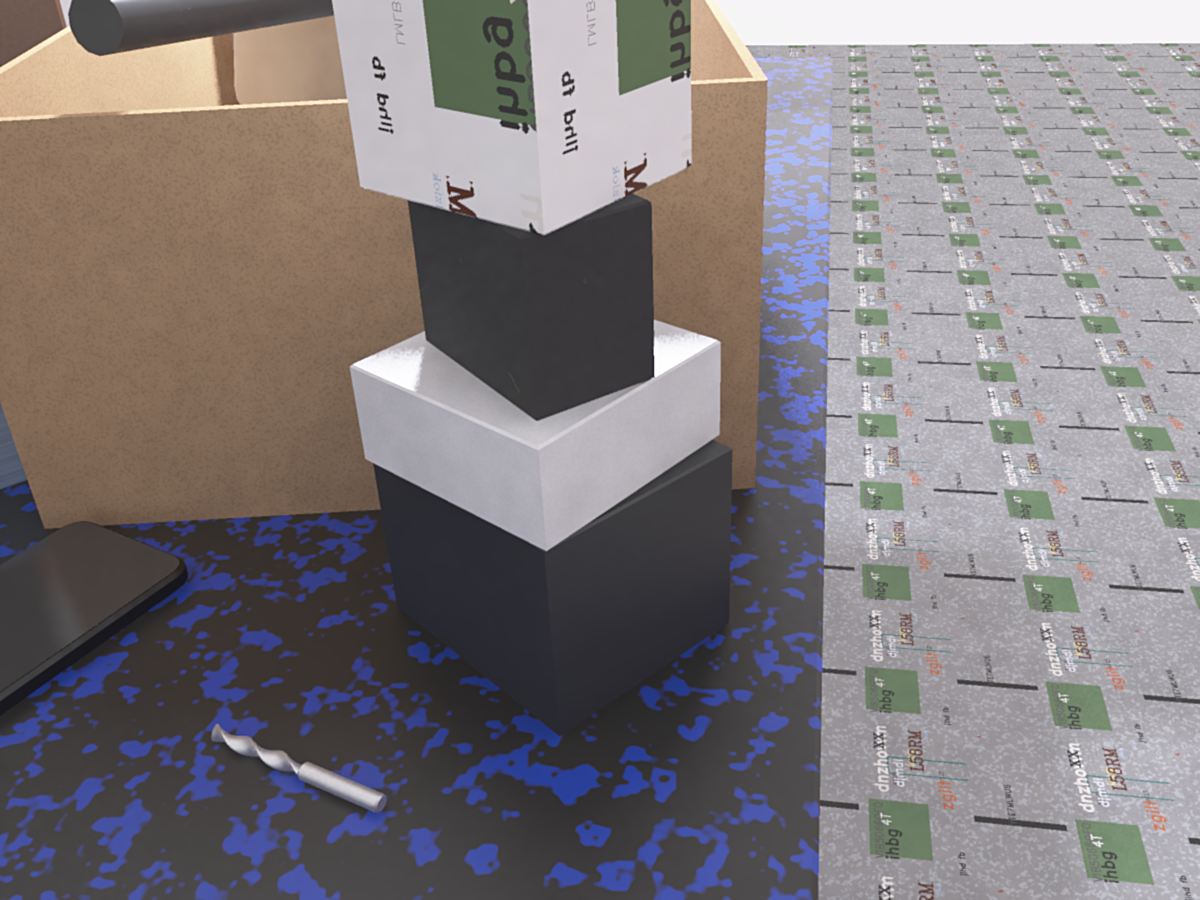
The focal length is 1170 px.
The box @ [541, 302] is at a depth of 31 cm.
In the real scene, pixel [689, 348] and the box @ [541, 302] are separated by 7 cm, point to point.
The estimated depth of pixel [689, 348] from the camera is 37 cm.
